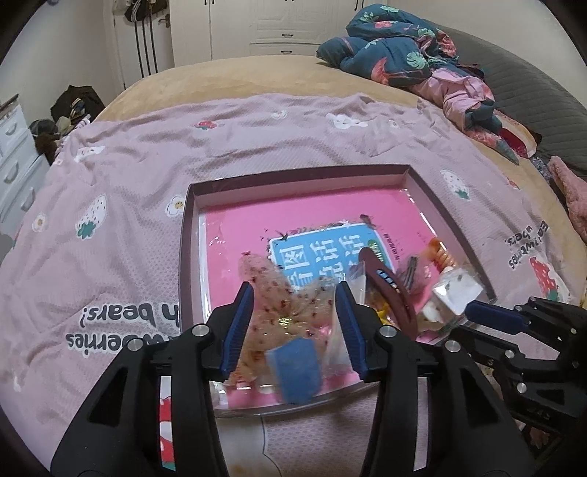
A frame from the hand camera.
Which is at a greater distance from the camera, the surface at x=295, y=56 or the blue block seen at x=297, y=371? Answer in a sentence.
Measured from the camera, the farther of the surface at x=295, y=56 and the blue block seen at x=297, y=371 is the surface at x=295, y=56.

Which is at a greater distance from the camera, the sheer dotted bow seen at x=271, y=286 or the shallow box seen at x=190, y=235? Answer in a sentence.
Measured from the camera, the farther of the sheer dotted bow seen at x=271, y=286 and the shallow box seen at x=190, y=235 is the shallow box.

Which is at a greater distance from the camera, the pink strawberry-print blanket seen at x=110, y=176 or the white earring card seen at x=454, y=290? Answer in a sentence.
Measured from the camera, the farther of the pink strawberry-print blanket seen at x=110, y=176 and the white earring card seen at x=454, y=290 is the pink strawberry-print blanket.

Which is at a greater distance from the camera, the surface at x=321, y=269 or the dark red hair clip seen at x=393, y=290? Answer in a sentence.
Measured from the camera, the farther of the surface at x=321, y=269 and the dark red hair clip seen at x=393, y=290 is the surface at x=321, y=269.

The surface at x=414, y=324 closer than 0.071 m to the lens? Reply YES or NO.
NO

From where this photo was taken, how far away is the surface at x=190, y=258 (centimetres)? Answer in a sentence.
Relative to the camera, the surface at x=190, y=258 sits at a depth of 19.9 cm.

